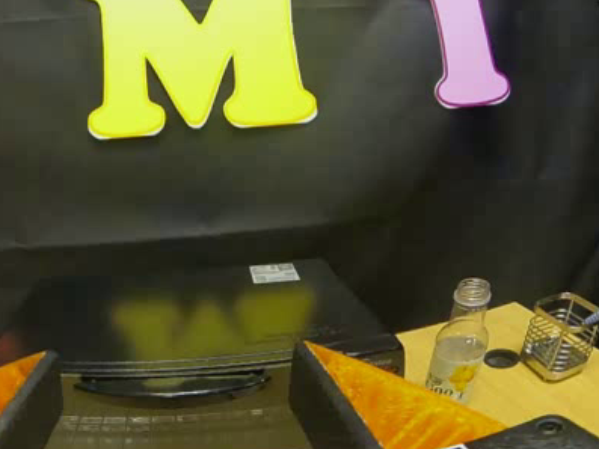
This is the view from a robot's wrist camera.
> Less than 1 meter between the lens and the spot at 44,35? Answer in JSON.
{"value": true}
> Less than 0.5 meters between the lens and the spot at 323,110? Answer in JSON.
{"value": false}
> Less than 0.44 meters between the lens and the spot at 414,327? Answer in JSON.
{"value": false}
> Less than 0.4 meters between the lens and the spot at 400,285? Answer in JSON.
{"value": false}
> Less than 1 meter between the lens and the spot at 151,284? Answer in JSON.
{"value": true}
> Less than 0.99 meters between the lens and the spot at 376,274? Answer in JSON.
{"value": true}
